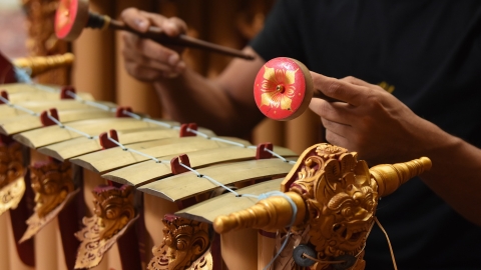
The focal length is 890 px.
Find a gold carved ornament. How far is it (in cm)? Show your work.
Position in the image: (49, 193)
Edge pixels: (21, 242), (60, 162)
Size in pixels = √((60 − 21)² + (242 − 162)²) = 89 px
Physical size ≈ 10.0 cm
Depth = focal length × physical size / size in pixels = 890 × 10.0 / 89 = 100.0 cm
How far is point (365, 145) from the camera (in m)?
0.915
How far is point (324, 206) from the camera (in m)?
0.777
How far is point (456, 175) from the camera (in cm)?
100.2
